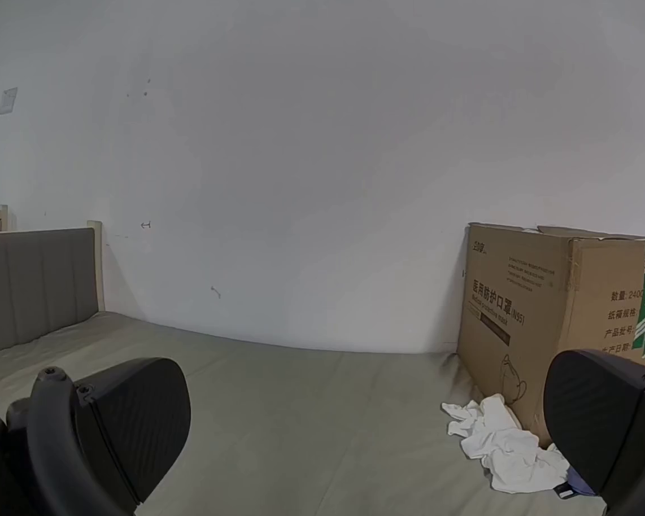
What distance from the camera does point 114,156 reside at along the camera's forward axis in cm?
119.1

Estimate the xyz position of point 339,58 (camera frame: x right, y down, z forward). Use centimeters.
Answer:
(4.3, -73.2, 102.9)

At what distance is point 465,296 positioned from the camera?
108.9 centimetres

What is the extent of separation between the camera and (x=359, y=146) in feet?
3.52

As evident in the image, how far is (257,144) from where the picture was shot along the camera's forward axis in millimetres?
1111

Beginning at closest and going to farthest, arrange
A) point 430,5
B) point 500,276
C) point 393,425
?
1. point 393,425
2. point 500,276
3. point 430,5

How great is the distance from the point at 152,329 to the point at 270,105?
97.6cm

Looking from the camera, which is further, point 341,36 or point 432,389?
point 341,36

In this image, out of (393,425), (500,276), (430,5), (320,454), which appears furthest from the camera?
(430,5)

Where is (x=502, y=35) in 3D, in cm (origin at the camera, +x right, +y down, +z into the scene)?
(71.1, -88.3, 92.8)

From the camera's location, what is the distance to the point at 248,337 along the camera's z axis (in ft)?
4.02

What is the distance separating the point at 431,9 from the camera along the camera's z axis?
0.95 m

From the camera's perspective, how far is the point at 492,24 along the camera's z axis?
92.5cm

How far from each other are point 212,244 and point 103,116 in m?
0.82

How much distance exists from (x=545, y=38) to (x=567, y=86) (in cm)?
24.1

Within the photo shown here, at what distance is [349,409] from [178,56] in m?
1.43

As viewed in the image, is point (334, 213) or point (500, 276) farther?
point (334, 213)

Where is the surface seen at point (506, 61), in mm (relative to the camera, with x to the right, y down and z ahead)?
(716, -759, 946)

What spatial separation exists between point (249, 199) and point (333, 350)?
632 mm

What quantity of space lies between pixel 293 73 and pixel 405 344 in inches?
43.22

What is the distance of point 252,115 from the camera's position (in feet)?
3.60

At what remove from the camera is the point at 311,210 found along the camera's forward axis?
1.12 metres

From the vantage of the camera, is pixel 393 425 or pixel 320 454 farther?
pixel 393 425
